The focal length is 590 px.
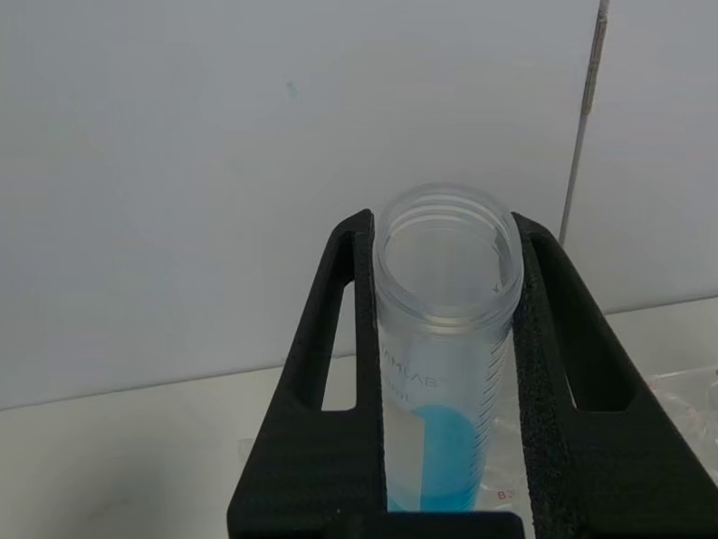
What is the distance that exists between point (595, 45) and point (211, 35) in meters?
0.163

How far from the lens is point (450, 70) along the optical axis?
24.8 centimetres

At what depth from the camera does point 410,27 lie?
23.4 centimetres

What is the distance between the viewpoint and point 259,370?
37.2 cm

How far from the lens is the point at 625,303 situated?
0.370 metres

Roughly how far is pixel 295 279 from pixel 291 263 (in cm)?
1.3

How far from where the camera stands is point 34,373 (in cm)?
34.9

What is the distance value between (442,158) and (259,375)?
182 mm

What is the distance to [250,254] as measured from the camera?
0.306 metres

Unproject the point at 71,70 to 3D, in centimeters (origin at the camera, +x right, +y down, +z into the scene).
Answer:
(-11.2, -7.8, 23.1)

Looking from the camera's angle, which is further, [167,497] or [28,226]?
[167,497]

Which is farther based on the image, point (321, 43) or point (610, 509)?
point (321, 43)

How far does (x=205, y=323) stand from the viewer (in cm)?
33.8

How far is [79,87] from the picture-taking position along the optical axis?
23.7cm

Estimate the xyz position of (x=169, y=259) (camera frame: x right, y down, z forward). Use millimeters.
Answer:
(-96, -5, 303)

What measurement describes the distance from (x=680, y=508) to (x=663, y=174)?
11.12 inches

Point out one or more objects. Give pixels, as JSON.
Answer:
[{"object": "tube", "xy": [443, 362]}]

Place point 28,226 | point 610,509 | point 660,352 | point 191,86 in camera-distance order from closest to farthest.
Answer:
1. point 610,509
2. point 191,86
3. point 28,226
4. point 660,352
